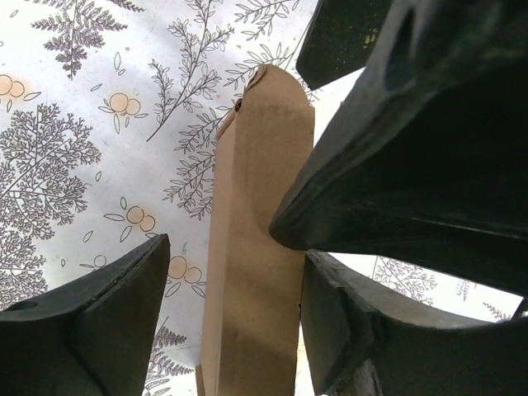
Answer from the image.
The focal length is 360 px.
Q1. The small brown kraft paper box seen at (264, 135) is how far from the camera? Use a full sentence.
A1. The range from the camera to the small brown kraft paper box seen at (264, 135) is 4.4 inches.

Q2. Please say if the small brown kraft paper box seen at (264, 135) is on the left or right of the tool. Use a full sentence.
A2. Relative to the end effector, the small brown kraft paper box seen at (264, 135) falls on the right.

